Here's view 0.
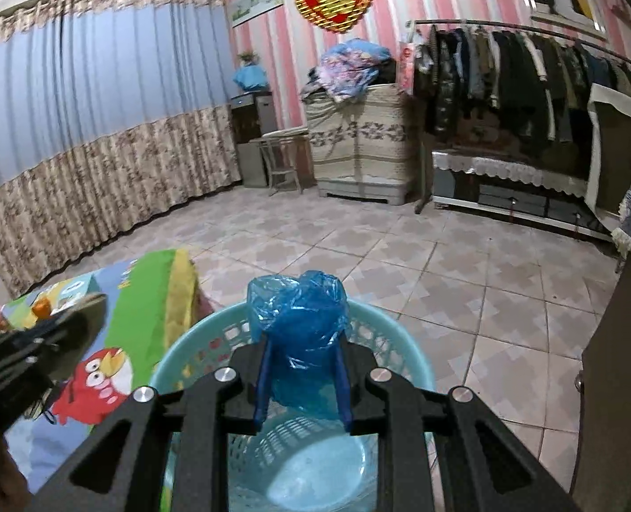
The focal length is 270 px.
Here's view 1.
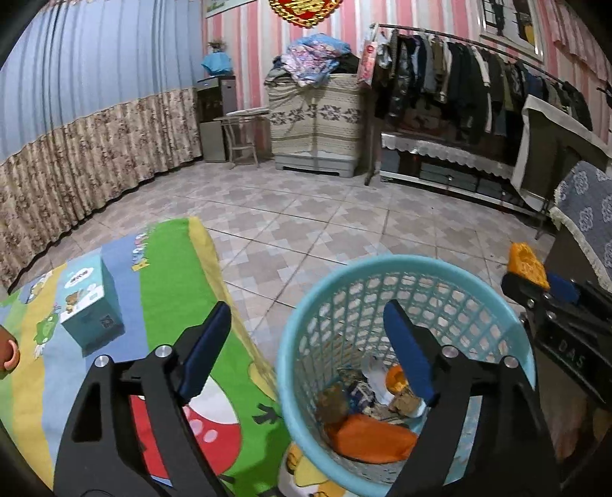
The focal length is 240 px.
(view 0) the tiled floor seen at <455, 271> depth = 1120 mm
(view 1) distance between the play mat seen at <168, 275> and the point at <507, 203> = 2169 mm
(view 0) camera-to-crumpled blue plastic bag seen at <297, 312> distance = 107 mm
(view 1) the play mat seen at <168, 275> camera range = 260 mm
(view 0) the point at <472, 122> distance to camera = 1569 mm
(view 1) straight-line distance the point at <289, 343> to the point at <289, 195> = 1500 mm
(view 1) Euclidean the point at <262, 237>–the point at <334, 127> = 1083 mm
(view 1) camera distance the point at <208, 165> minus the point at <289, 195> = 779 mm
